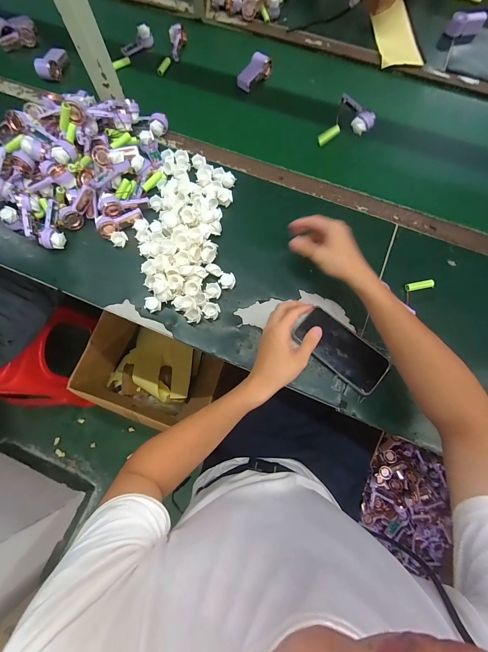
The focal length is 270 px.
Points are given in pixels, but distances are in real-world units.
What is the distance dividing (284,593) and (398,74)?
3.470 ft

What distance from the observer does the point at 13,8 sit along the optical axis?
90.0 centimetres

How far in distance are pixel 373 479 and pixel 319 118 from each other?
1.088m

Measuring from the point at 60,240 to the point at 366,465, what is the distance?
0.779 m

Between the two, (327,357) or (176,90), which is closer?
(327,357)

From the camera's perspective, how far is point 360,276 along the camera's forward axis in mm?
418

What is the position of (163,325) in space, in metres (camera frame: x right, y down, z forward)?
(-0.153, -0.001, 0.515)

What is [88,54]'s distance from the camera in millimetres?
491

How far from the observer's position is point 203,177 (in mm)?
558

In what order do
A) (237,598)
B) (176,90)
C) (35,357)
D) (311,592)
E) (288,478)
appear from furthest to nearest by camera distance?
(35,357) → (176,90) → (288,478) → (311,592) → (237,598)

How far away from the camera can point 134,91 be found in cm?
63.9

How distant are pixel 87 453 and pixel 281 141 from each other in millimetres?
1342

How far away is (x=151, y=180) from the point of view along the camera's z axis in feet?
1.848

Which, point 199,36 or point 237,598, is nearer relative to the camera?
point 237,598

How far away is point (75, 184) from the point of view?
54.4 centimetres

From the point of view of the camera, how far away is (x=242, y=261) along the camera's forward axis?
0.542 meters

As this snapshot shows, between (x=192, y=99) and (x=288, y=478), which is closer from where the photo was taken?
(x=288, y=478)

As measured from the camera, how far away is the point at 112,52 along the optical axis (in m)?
0.687

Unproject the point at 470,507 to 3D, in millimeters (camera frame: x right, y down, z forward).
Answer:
(227, 181, 278)

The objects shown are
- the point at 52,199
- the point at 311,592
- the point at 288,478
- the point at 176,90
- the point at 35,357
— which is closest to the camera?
the point at 311,592

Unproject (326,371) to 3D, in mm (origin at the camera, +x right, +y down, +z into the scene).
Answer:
(149, 81, 494)

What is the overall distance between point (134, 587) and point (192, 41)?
42.46 inches

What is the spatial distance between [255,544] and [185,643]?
0.377 ft
